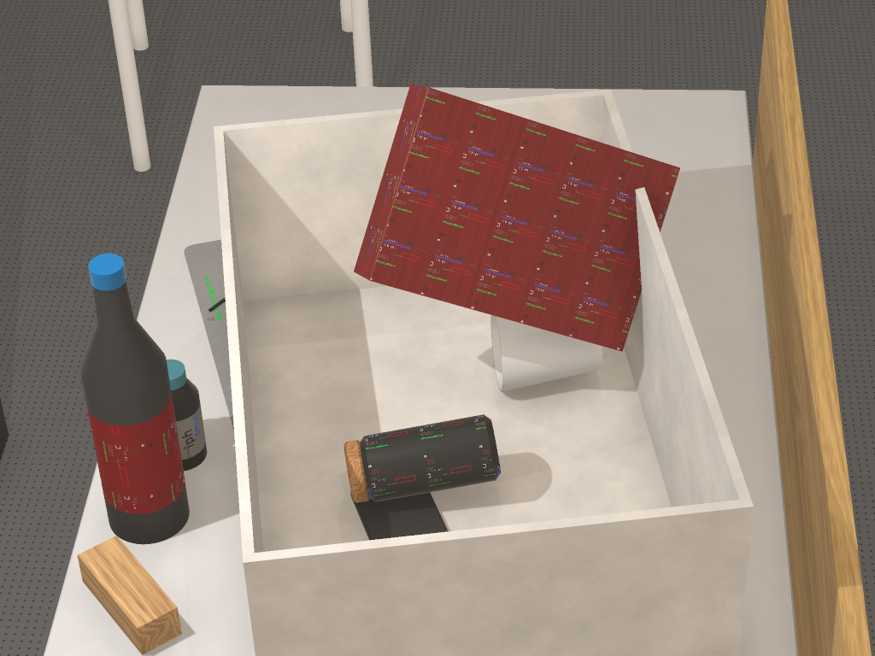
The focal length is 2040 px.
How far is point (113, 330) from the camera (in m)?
1.754
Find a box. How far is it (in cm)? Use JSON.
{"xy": [512, 218], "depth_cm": 188.7}
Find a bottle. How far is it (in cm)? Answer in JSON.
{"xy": [132, 416], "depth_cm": 179.0}
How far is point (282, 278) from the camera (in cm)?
214.3
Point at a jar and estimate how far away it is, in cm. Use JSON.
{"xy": [422, 459], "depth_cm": 186.6}
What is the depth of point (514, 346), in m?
1.980
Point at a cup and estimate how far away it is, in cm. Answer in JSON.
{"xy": [537, 354], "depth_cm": 198.5}
